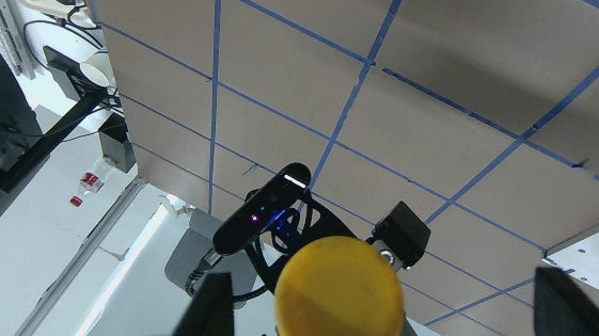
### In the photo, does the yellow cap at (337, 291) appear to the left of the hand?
Yep.

